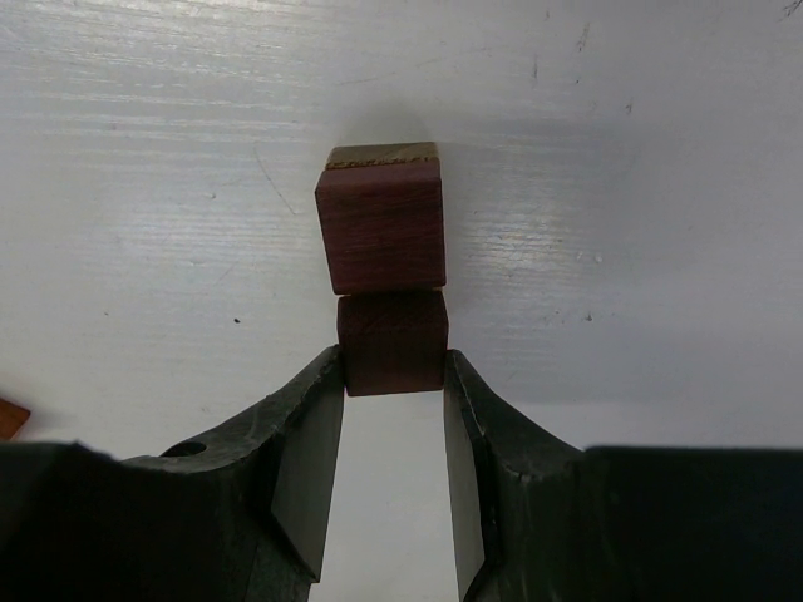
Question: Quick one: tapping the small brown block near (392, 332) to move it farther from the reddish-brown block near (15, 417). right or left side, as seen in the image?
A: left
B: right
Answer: A

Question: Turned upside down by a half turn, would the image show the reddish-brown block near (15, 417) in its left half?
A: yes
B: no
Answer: B

